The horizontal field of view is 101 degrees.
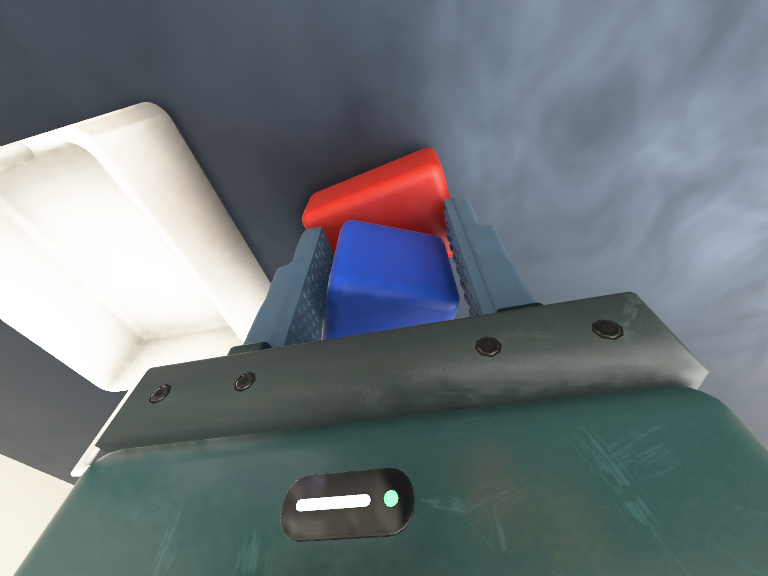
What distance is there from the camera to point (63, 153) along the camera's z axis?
0.153m

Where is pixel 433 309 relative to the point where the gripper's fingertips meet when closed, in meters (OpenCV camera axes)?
(0.017, 0.035, -0.036)

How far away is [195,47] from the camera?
0.130m

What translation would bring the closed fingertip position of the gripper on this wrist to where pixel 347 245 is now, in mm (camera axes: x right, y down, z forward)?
(-15, 10, -25)

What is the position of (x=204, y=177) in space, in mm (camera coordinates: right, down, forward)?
(-91, -56, 160)

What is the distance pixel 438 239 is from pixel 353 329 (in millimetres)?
58

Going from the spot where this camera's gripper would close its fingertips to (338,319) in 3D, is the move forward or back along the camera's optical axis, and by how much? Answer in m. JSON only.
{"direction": "back", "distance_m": 0.033}

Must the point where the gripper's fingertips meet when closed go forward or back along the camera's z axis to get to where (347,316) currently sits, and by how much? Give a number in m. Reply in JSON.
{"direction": "back", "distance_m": 0.034}

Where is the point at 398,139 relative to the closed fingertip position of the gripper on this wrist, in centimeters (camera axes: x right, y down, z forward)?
(0.6, -4.5, 0.2)

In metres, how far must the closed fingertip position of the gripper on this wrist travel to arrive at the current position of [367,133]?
0.048

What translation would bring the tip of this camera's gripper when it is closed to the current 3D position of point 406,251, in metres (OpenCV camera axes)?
(0.008, 0.012, -0.020)

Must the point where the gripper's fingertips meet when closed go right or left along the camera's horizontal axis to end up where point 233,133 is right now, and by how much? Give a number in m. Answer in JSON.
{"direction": "left", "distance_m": 0.073}

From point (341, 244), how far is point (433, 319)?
0.155 ft

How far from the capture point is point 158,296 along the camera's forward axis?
0.695ft

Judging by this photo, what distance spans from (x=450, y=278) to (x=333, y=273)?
0.148 feet

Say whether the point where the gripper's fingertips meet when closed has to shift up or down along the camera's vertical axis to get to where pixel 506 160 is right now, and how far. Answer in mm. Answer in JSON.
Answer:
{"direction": "up", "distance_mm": 37}

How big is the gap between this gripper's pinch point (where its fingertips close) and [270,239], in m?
0.079

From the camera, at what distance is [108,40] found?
129 mm

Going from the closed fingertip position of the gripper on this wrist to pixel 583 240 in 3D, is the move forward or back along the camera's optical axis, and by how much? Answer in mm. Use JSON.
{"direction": "forward", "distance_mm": 36}

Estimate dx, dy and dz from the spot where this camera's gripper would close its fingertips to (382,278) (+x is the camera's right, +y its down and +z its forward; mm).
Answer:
(-1, 24, -38)
